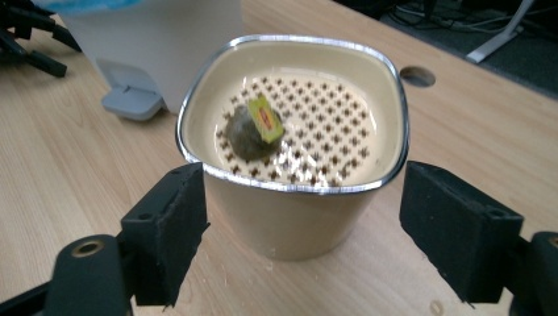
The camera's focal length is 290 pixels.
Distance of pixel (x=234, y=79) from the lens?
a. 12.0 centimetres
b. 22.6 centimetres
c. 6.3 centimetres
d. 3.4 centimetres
b
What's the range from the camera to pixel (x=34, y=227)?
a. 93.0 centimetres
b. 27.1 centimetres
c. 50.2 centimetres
b
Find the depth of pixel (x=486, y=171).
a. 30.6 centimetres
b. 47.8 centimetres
a
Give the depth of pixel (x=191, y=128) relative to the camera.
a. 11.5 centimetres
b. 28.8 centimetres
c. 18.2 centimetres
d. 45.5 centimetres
c
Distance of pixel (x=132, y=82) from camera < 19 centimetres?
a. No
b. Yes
a
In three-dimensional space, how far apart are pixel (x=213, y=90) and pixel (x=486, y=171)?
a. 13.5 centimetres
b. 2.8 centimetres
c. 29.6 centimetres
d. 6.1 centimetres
c
